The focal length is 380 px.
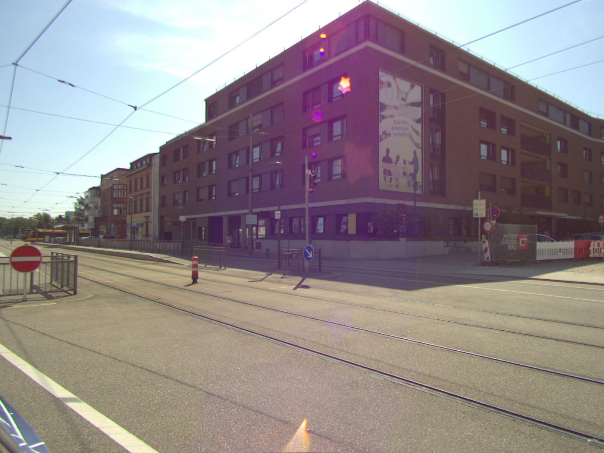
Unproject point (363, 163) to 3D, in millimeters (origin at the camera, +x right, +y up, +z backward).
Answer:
(4238, 4208, -25781)

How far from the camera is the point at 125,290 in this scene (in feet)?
35.5

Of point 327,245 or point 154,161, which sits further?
point 154,161

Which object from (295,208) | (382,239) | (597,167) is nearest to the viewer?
(382,239)

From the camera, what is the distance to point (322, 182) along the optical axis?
95.6ft

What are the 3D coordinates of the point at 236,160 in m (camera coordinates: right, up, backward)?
(-6.97, 6.80, -40.01)

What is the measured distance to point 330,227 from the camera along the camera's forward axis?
92.6 feet

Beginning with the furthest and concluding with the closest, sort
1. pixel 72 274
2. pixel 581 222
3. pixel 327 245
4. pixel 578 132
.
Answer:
pixel 578 132
pixel 581 222
pixel 327 245
pixel 72 274

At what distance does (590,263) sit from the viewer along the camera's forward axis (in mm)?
19743

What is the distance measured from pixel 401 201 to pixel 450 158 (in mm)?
7240

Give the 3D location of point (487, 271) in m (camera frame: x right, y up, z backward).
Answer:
(8.22, -1.94, -16.69)

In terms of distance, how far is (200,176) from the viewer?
46.4 metres

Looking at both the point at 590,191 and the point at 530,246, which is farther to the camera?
the point at 590,191

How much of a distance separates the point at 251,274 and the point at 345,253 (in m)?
11.3

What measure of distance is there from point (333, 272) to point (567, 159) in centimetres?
4352

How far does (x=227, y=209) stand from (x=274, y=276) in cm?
2675

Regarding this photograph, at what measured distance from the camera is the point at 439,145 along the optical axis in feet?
102

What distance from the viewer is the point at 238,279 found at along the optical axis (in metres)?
13.5

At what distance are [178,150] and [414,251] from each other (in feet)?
121

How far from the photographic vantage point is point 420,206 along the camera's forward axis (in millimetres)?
28744

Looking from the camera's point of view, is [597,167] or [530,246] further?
[597,167]

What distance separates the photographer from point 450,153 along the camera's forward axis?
31.2 meters

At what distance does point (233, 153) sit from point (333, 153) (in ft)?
49.2
